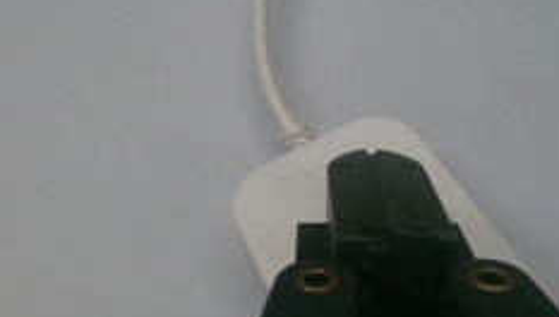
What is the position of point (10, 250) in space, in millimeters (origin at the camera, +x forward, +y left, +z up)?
(208, 103, -36)

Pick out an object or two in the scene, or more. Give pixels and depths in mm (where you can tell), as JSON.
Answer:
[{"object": "strip", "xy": [286, 202], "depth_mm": 167}, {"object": "cable", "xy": [265, 18]}]

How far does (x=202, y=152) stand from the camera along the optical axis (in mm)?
222

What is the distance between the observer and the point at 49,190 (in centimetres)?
22.2

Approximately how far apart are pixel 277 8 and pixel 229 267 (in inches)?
5.63

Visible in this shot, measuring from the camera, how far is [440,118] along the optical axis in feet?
0.707

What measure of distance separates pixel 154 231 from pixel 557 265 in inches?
5.77

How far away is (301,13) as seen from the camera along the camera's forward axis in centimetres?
26.6

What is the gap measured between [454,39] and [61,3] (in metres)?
0.214

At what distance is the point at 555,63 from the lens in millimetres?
225

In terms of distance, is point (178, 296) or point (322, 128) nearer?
point (178, 296)

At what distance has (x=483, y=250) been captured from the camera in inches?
5.63

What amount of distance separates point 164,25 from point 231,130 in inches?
3.31

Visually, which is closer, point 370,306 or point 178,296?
point 370,306

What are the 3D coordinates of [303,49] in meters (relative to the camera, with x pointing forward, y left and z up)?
(0.250, -0.012, 0.052)

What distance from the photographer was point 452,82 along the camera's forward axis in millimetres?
226

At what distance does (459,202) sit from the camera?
0.515 feet

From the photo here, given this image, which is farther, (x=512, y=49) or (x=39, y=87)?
(x=39, y=87)
